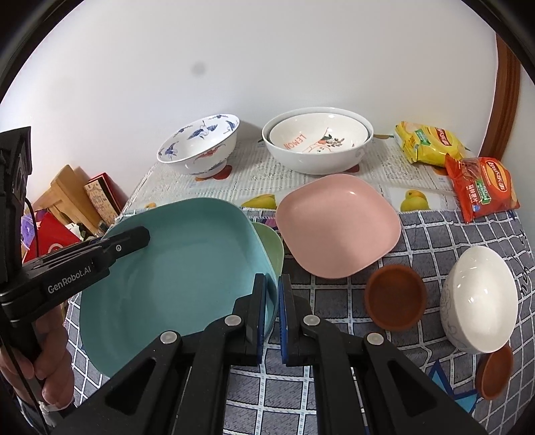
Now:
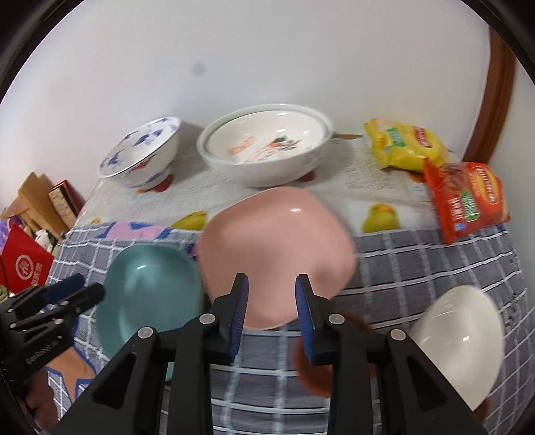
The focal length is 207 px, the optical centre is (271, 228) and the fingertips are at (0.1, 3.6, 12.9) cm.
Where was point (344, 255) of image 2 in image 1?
[392, 224]
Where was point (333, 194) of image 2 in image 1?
[375, 183]
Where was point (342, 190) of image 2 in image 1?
[382, 180]
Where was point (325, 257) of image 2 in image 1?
[377, 227]
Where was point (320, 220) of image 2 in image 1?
[371, 199]
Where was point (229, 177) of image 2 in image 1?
[287, 167]
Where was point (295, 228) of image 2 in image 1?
[351, 206]
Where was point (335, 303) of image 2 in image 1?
[387, 262]
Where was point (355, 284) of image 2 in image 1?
[400, 248]
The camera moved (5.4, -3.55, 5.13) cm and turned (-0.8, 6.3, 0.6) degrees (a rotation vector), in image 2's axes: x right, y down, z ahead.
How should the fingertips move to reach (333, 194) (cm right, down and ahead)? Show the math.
Match in image 1: (375, 183)
Lens distortion: too large to triangulate
Depth ≈ 26.7 cm
Right of the camera ≈ 8.4 cm
Down from the camera ≈ -4.5 cm
From the fingertips = (right, down, depth) − fingertips = (8.4, -4.5, 26.7) − (0.1, 3.6, 12.9) = (8.3, -8.1, 13.8) cm
Is that point where the fingertips would close? no
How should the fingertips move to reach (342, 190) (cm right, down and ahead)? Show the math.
Match in image 1: (382, 180)
Lens distortion: too large to triangulate
Depth ≈ 27.2 cm
Right of the camera ≈ 9.8 cm
Down from the camera ≈ -5.2 cm
From the fingertips = (right, down, depth) − fingertips = (9.8, -5.2, 27.2) − (0.1, 3.6, 12.9) = (9.7, -8.8, 14.3) cm
Is that point where the fingertips would close? no
